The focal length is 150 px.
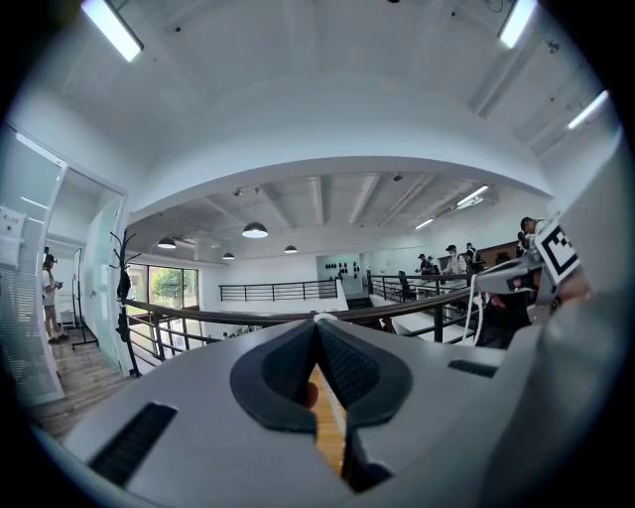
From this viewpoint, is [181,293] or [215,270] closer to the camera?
[181,293]

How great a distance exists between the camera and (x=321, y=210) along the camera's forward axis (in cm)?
544.6

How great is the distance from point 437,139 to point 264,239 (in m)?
6.925

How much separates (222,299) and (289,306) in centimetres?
349.0

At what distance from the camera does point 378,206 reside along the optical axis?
5.291m

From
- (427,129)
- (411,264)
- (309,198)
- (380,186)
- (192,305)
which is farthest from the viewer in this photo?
(411,264)

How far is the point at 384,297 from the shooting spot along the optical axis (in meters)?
4.846

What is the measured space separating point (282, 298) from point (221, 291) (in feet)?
10.504

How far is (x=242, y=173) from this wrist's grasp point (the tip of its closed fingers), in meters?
1.351

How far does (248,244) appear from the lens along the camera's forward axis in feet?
22.533

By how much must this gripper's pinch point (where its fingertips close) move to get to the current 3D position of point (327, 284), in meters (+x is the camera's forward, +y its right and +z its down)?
(6.805, 0.612, 1.607)

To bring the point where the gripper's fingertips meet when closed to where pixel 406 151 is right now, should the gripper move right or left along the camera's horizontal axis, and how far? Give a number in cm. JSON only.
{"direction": "right", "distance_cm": 76.4}

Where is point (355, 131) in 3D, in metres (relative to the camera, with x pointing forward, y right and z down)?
(1.075, 0.356, -1.026)

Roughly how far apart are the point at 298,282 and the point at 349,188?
14.952 ft

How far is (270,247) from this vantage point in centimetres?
685.4

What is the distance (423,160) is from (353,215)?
521.2 centimetres

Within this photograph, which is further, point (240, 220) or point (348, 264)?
point (348, 264)

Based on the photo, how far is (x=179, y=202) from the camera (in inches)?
50.80

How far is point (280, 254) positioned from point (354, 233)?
3.630 meters

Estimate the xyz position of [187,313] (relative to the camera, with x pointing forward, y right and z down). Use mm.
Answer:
(1008, -1115, 559)

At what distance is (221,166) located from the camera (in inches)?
44.22

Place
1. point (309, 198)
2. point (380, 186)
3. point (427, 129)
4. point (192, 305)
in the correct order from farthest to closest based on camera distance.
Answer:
point (192, 305) > point (309, 198) > point (380, 186) > point (427, 129)

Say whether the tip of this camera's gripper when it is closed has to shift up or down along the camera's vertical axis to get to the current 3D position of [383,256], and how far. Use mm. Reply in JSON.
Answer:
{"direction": "down", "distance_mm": 298}

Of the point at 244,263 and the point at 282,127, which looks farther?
the point at 244,263

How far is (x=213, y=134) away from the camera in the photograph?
1.243m

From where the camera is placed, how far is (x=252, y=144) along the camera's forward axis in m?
1.137

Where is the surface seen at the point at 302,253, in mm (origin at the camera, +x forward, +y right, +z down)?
(6782, -580, 195)
